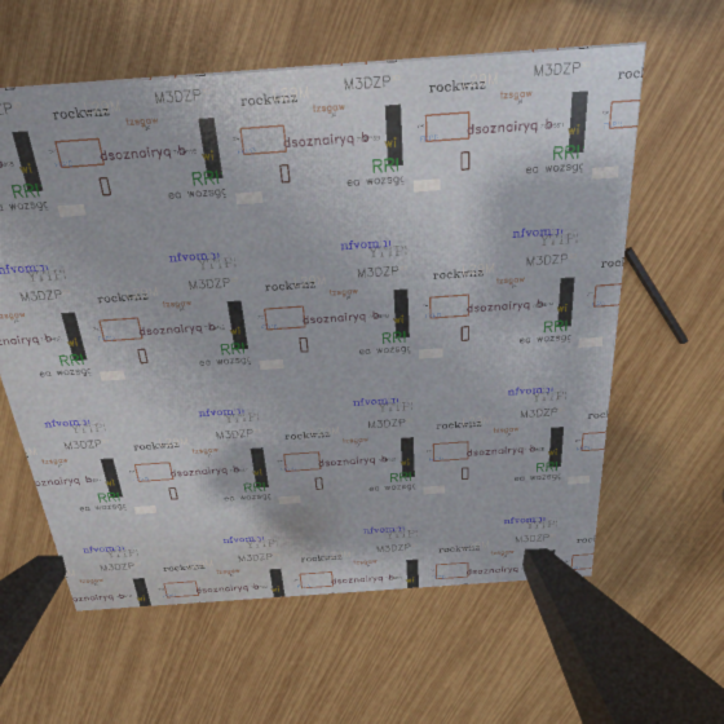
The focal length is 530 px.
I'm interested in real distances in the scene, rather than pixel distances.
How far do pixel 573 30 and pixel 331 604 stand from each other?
11.04 inches

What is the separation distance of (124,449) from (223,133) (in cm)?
11.4

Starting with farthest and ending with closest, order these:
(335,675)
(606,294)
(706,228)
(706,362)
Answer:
(335,675), (706,362), (706,228), (606,294)

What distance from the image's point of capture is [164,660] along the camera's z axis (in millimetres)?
293

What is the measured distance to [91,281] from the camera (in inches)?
6.68

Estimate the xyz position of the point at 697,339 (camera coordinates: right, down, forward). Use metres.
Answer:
(0.148, -0.010, 0.235)

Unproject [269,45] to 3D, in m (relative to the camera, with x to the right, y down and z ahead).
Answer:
(-0.034, -0.115, 0.192)

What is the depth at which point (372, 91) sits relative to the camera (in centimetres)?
15.3

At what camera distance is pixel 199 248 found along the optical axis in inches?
6.57

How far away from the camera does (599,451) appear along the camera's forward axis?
19.5 centimetres

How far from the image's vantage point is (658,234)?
0.717ft

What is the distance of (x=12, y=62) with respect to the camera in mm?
192

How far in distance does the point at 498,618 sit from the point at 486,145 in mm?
244

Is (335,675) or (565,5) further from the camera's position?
(335,675)

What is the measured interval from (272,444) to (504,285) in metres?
0.098

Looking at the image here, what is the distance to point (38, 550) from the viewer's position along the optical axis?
0.266 metres

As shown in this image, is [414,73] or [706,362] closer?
[414,73]

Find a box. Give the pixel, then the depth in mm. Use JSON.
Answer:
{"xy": [317, 319], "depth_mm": 176}
